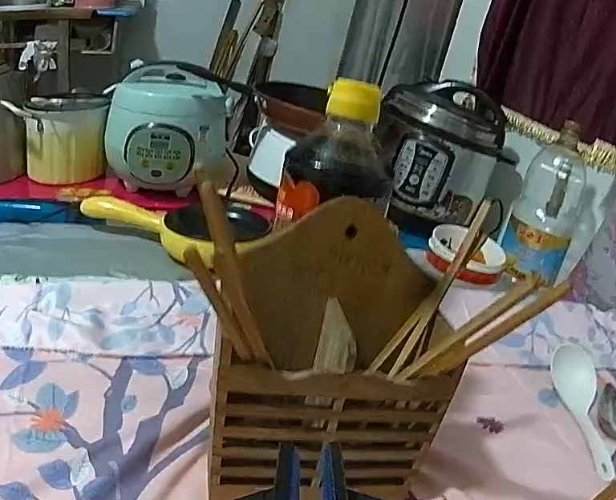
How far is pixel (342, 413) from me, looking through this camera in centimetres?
27.8cm.
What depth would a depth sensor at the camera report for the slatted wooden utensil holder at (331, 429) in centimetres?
28.2cm.
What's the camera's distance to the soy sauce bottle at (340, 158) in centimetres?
30.8cm.
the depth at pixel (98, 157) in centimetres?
82.6cm.
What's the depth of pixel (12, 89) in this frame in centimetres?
74.5cm.
